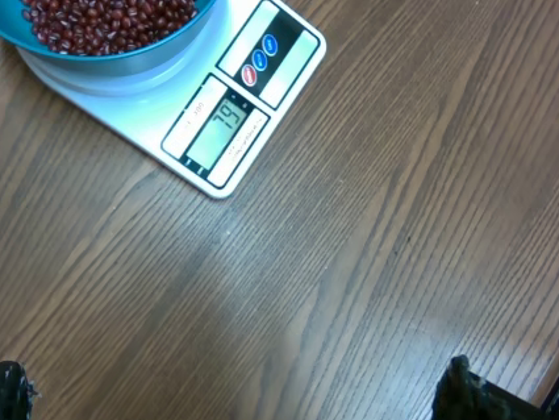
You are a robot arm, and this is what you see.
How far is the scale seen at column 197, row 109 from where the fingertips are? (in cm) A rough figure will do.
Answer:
25 cm in a straight line.
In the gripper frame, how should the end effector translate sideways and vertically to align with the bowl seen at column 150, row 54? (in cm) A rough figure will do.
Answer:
To center the bowl seen at column 150, row 54 on the tool axis, the gripper moves 5 cm to the left and 6 cm up.
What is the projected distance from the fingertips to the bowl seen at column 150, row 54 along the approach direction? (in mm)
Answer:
About 193 mm.
